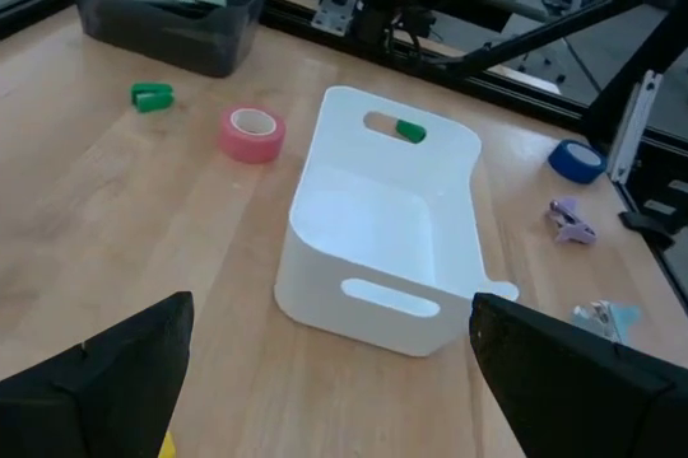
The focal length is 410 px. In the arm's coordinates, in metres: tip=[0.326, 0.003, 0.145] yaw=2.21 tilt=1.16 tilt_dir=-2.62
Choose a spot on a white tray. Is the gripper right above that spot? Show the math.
White tray: pixel (398, 216)
Going straight down, the gripper lands: below the image
Gap right in the image ≈ 0.126 m
Gap up in the image ≈ 0.217 m
Image right, in the arm's axes = (cos(yaw), sin(yaw)) = (cos(2.21), sin(2.21)) = (-0.597, 0.803)
Image up, in the arm's axes = (-sin(yaw), cos(yaw)) = (-0.803, -0.597)
Move = gap right · image right + gap up · image up = 0.126 · (-0.597, 0.803) + 0.217 · (-0.803, -0.597) = (-0.249, -0.028) m
Target = tip + move = (0.326, 0.003) + (-0.249, -0.028) = (0.077, -0.025) m
Length of the move = √((-0.249)² + (-0.028)²) = 0.251 m
Lined up (within 0.02 m)? 0.251 ≥ 0.02, so no
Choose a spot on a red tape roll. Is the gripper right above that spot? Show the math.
Red tape roll: pixel (254, 129)
Going straight down, the gripper lands: below the image
Gap right in the image ≈ -0.015 m
Gap up in the image ≈ 0.288 m
Image right, in the arm's axes = (cos(yaw), sin(yaw)) = (cos(2.21), sin(2.21)) = (-0.597, 0.803)
Image up, in the arm's axes = (-sin(yaw), cos(yaw)) = (-0.803, -0.597)
Move = gap right · image right + gap up · image up = -0.015 · (-0.597, 0.803) + 0.288 · (-0.803, -0.597) = (-0.222, -0.184) m
Target = tip + move = (0.326, 0.003) + (-0.222, -0.184) = (0.104, -0.181) m
Length of the move = √((-0.222)² + (-0.184)²) = 0.288 m
Lined up (within 0.02 m)? 0.288 ≥ 0.02, so no
